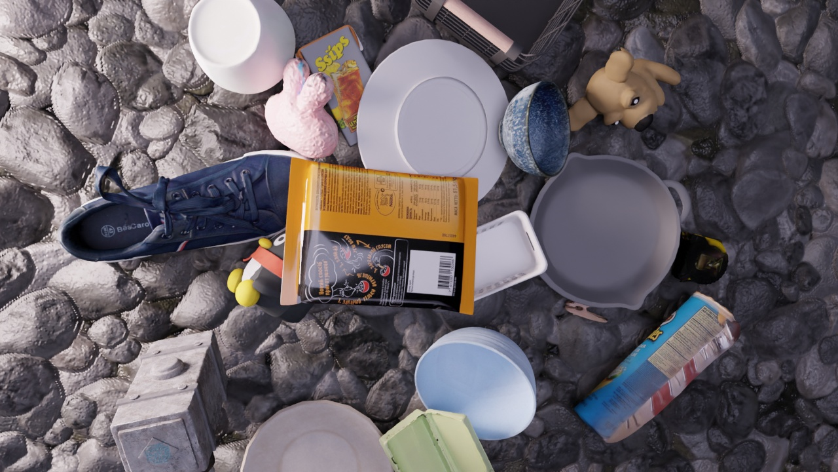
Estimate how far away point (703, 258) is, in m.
0.781
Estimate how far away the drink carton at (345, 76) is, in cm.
71.0
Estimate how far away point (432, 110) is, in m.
0.708
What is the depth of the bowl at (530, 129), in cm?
73.2
